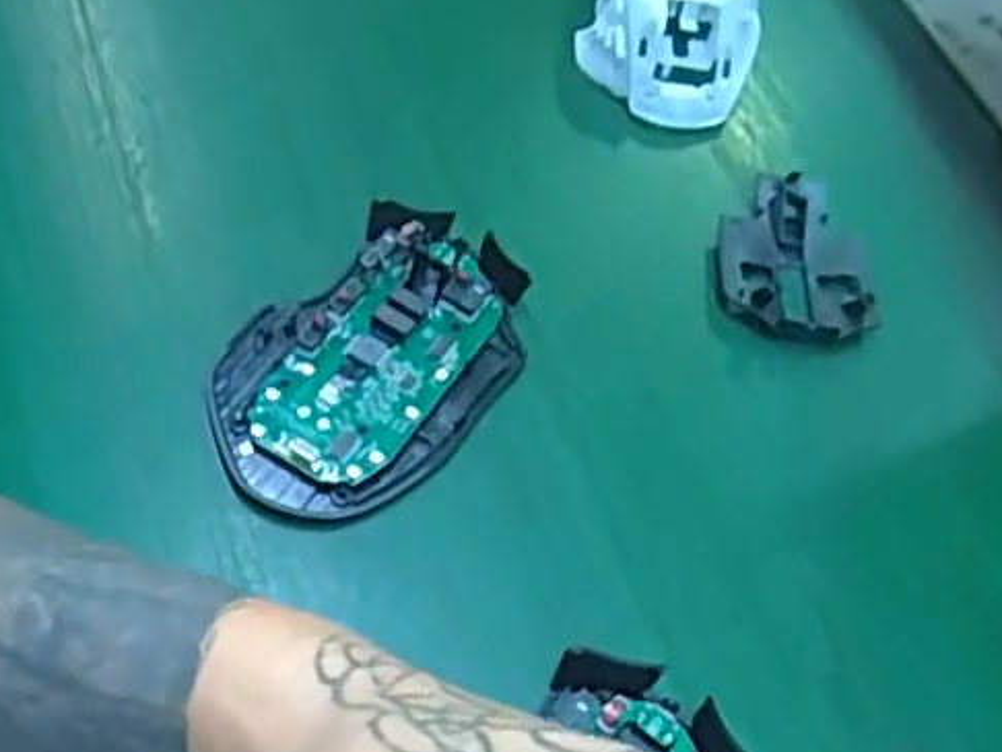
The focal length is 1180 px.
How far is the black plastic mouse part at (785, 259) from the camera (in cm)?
40.8
